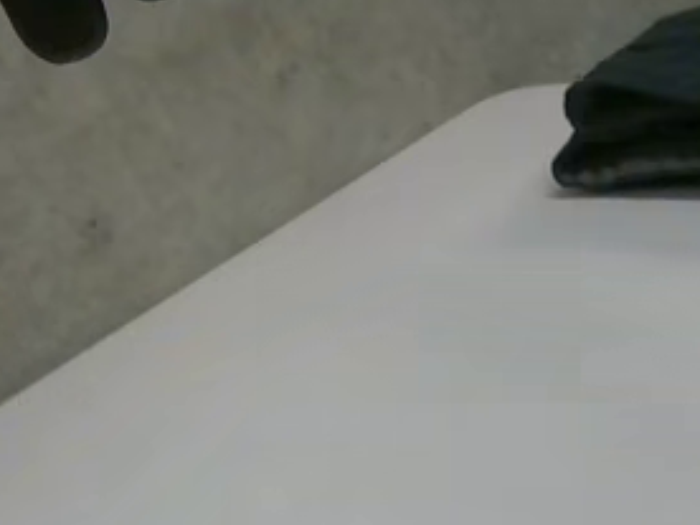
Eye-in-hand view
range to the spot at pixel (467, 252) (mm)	627
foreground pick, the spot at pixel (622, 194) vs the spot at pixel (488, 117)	spot at pixel (622, 194)
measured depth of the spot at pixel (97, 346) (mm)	728
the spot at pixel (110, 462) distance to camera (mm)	545
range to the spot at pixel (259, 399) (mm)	543
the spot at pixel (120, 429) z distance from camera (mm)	577
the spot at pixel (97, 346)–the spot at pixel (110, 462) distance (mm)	196
